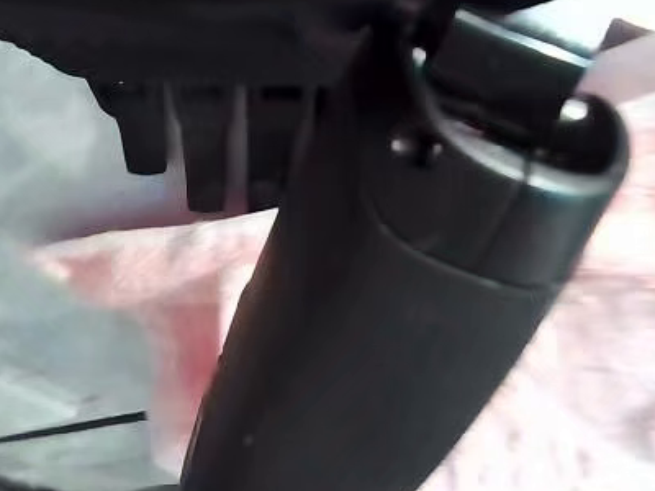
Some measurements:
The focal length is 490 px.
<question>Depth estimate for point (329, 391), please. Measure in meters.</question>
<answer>0.067 m.</answer>
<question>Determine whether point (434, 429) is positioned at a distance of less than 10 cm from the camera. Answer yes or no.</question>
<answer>Yes.</answer>
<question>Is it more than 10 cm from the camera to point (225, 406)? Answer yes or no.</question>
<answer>No.</answer>
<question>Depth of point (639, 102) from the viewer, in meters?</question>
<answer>0.152 m.</answer>
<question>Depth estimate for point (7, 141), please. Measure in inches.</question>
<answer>6.9 in.</answer>
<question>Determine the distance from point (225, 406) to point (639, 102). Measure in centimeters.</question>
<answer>14.5 cm.</answer>
